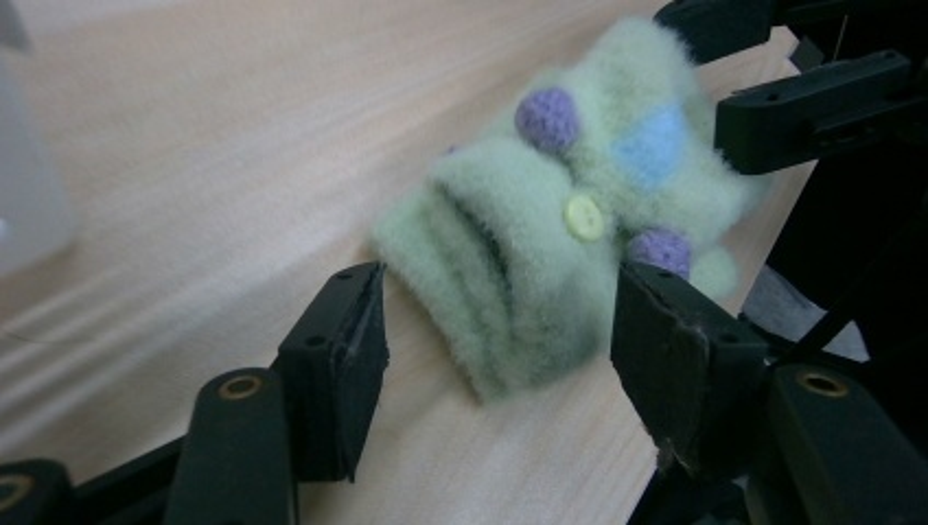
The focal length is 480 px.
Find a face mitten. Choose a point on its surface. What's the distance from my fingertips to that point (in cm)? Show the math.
Where the fingertips would meet: pixel (504, 294), depth ~ 11.4 cm
Face mitten: pixel (592, 180), depth ~ 11.7 cm
Ahead = object depth - fingertip depth = 11.7 - 11.4 = 0.3 cm
Right of the fingertips ~ 2.2 cm
Down from the fingertips ~ -2.8 cm
Straight-line distance = sqrt(ahead**2 + right**2 + down**2) = sqrt(0.3**2 + 2.2**2 + (-2.8)**2) = 3.6 cm
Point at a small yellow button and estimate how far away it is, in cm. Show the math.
Location: (581, 211)
Edges: (584, 195), (584, 239)
Span in the image = 239 - 195 = 44 px
True span ~ 1.1 cm
Depth = focal length * true span / span in the image = 480 * 1.1 / 44 = 12.0 cm
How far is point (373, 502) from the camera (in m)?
0.105
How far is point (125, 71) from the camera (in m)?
0.118
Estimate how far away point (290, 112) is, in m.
0.133
